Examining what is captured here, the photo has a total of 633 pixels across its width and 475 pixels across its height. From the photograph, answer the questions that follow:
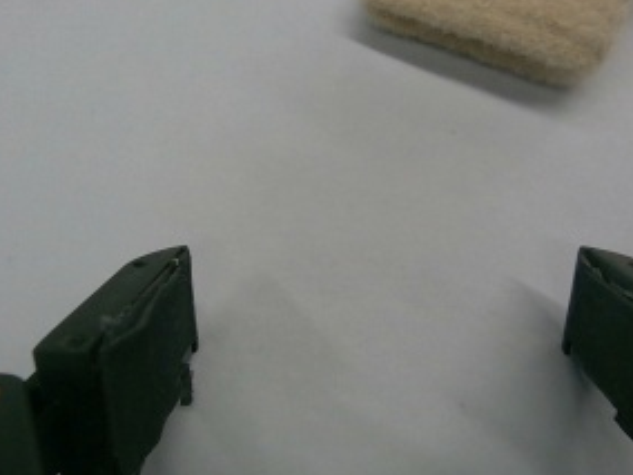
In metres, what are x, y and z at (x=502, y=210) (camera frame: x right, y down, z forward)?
(0.047, -0.007, 0.121)

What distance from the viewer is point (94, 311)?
0.069 metres

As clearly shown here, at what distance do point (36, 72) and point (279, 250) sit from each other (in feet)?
0.318

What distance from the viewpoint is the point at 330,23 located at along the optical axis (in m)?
0.156

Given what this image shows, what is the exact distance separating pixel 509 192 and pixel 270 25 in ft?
0.300

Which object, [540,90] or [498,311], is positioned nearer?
[498,311]

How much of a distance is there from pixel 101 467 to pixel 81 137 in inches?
3.96

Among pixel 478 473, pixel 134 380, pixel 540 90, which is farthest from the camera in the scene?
pixel 540 90

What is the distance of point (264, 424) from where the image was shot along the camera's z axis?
99 millimetres

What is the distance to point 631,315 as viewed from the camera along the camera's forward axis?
2.75 inches

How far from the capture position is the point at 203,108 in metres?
0.140

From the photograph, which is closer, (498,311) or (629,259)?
(629,259)

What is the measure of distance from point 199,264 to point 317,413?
0.045 metres

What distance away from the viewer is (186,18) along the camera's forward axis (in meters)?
0.159

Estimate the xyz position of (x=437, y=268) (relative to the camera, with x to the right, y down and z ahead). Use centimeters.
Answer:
(2.9, 0.7, 11.4)

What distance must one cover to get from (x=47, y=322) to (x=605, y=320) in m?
0.114

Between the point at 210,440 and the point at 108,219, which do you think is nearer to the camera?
the point at 210,440

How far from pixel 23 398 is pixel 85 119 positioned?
10.1cm

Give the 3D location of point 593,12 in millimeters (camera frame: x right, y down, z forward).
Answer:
(72, -58, 122)

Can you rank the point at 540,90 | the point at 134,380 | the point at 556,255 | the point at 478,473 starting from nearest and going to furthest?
the point at 134,380, the point at 478,473, the point at 556,255, the point at 540,90

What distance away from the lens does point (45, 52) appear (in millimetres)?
154

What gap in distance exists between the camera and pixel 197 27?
15.7 cm

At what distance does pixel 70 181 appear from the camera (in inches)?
5.12
